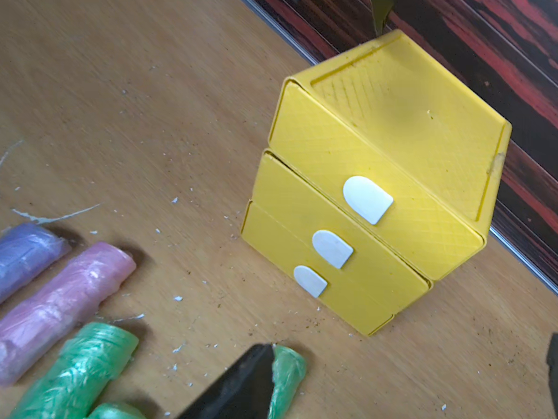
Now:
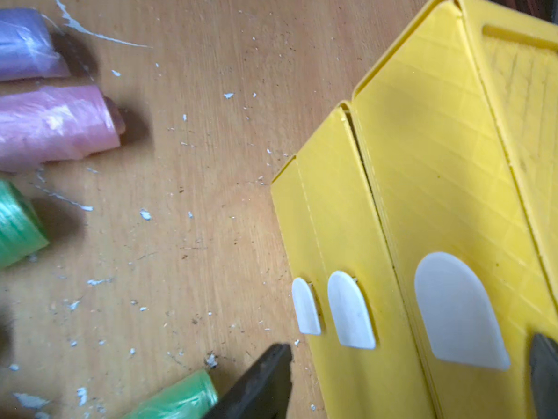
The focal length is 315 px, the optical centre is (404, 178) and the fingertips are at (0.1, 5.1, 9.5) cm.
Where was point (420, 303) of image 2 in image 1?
[356, 207]
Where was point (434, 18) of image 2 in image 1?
[288, 92]
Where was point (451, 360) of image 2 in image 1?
[378, 219]
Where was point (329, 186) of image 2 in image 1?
[284, 196]
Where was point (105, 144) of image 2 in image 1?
[129, 270]
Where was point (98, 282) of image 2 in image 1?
[179, 348]
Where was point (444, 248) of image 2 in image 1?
[347, 178]
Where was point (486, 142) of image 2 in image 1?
[337, 126]
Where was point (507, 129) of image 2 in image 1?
[342, 116]
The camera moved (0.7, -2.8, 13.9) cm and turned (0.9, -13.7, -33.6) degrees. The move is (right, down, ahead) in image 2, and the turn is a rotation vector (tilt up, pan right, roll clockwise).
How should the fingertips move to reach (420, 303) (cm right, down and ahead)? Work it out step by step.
Same point in image 1: (356, 207)
Lens distortion: small
With the camera's turn undone = (356, 207) rotated by (-0.9, 13.7, 33.6) degrees = (418, 202)
Shift in y = 202 - 303 = -101 px
Pixels from centre = 202 - 178 = 24 px
Depth = (focal length * move down - pixels from centre * move ahead) / shift = (315 * (-2.8) - 24 * 13.9) / (-101) = (-882 - 333.6) / (-101) = -1215.6 / (-101) = 12.0 cm
Right of the camera: about 0.6 cm
Down from the camera: about 4.5 cm
From the fingertips = (right, down, depth) - fingertips = (0.6, 4.5, 12.0) - (0.1, 5.1, 9.5) = (0.5, -0.6, 2.5) cm
Would the fingertips close on that exact spot? no
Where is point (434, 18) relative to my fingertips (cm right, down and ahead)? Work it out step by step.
Same point in image 1: (288, 92)
Lens distortion: small
With the camera's turn undone = (288, 92) rotated by (-0.9, 13.7, 33.6) degrees = (426, 73)
Shift in y = 73 - 18 = 55 px
Pixels from centre = 73 - 178 = -105 px
Depth = (focal length * move down - pixels from centre * move ahead) / shift = (315 * (-2.8) - (-105) * 13.9) / 55 = (-882 - (-1459.5)) / 55 = 577.5 / 55 = 10.5 cm
Right of the camera: about 1.0 cm
Down from the camera: about -5.0 cm
From the fingertips = (right, down, depth) - fingertips = (1.0, -5.0, 10.5) - (0.1, 5.1, 9.5) = (0.9, -10.1, 1.0) cm
Would the fingertips close on that exact spot? no
